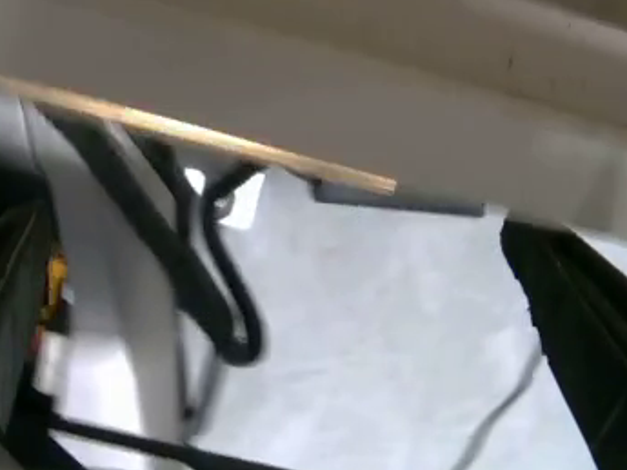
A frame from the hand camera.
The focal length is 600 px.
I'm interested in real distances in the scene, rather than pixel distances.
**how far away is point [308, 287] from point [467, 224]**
roughly 215 mm

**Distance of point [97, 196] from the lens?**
Around 416 mm.

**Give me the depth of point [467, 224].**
Estimated at 768 mm.

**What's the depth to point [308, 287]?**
782 mm, roughly.

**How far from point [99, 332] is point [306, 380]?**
Approximately 435 mm.

